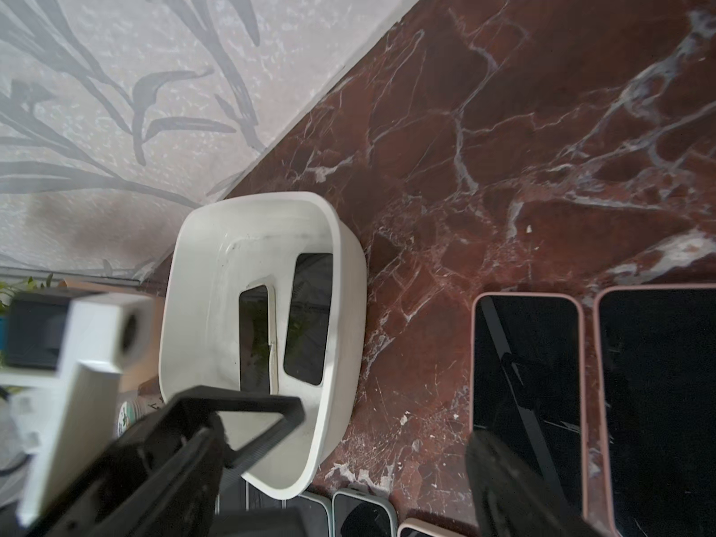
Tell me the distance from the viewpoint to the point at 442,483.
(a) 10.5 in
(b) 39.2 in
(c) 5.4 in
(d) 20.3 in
a
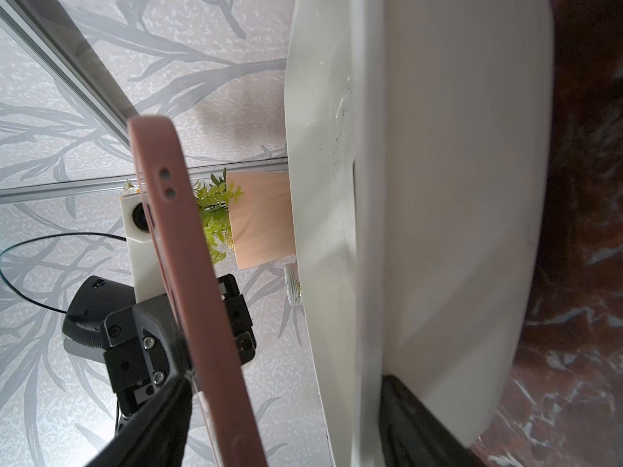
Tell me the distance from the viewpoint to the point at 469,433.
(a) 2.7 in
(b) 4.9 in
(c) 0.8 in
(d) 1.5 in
b
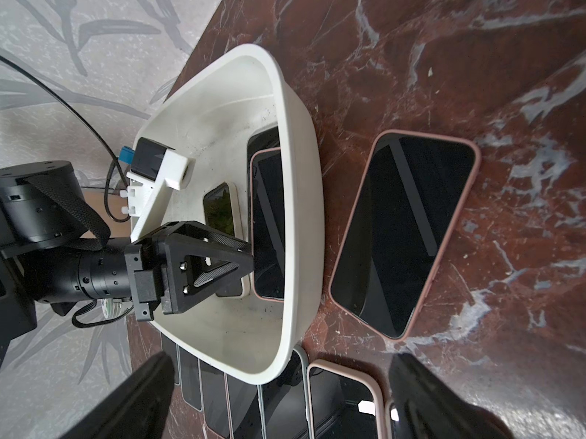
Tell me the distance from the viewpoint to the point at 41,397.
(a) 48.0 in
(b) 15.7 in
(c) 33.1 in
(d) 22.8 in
d
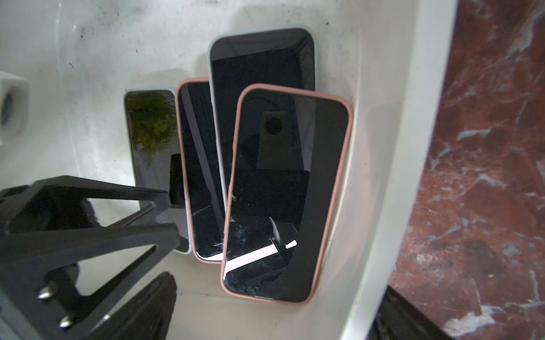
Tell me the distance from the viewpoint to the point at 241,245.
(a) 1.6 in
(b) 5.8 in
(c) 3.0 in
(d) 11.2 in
b
